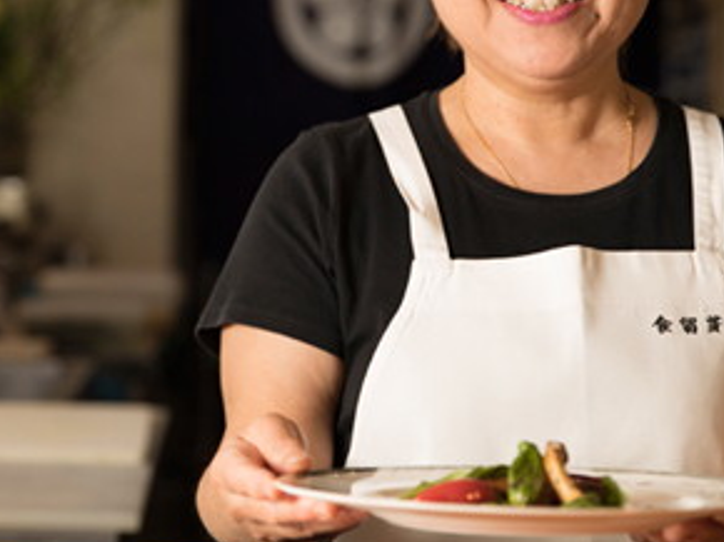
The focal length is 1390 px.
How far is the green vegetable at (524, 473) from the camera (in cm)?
81.8
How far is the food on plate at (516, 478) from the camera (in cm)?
81.8
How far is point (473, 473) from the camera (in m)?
0.864
